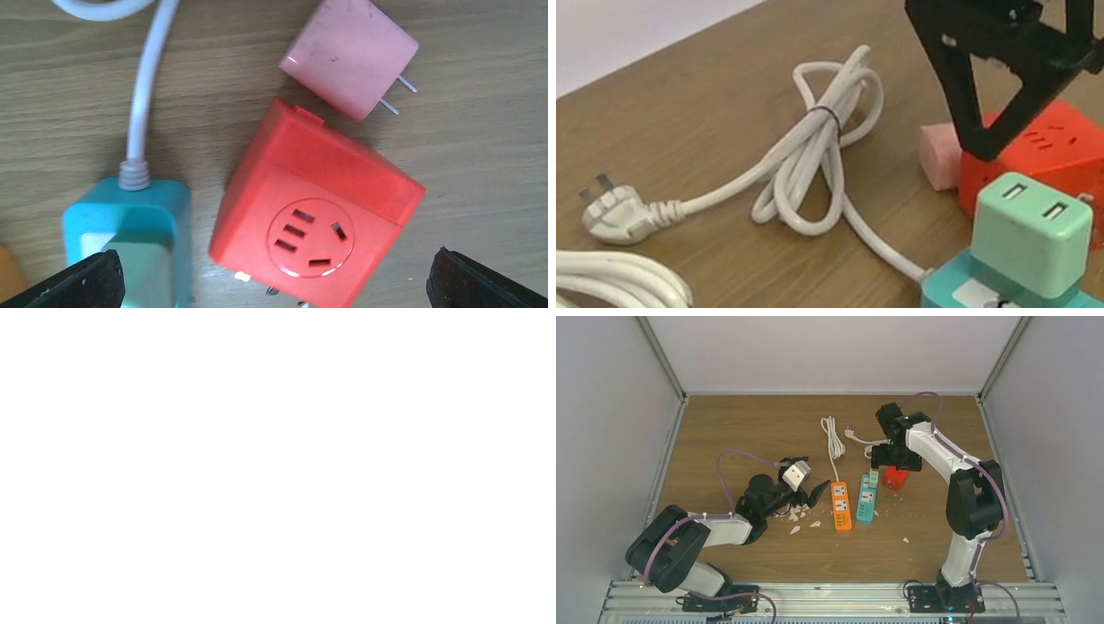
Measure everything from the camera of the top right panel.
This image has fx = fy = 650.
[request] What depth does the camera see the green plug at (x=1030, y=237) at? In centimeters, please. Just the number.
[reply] 24.6
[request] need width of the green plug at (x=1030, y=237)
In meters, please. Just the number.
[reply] 0.046
